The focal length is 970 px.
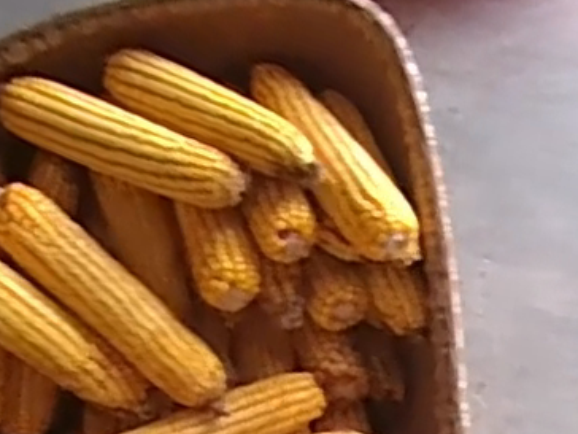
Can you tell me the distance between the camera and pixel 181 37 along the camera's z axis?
809 millimetres

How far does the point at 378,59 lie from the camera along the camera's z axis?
79.7cm

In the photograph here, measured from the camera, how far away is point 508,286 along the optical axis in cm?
94.9

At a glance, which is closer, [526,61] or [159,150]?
[159,150]

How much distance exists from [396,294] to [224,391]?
15.7cm

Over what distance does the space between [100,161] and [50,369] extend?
0.532 ft

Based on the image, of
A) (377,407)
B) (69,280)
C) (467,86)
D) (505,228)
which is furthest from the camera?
(467,86)

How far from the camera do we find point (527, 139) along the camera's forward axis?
1.054m

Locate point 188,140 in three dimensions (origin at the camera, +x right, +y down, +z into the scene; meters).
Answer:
(-0.076, -0.058, 0.755)

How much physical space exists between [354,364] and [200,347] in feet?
0.437

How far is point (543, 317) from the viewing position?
3.051ft

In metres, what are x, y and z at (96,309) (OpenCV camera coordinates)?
(-0.146, 0.070, 0.747)

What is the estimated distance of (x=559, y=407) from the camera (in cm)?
86.9

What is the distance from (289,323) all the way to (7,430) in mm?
240

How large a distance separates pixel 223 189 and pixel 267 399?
16.7 centimetres

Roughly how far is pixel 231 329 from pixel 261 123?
172mm

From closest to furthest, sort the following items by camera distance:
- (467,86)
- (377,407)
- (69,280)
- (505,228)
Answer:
(69,280), (377,407), (505,228), (467,86)

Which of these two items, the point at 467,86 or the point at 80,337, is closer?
the point at 80,337

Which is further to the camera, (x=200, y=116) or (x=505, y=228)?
(x=505, y=228)

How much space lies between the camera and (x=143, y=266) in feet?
2.666

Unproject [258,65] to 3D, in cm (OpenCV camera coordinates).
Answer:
(-2.5, -12.7, 83.0)

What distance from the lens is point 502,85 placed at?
1.116m

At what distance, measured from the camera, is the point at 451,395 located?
2.410 ft
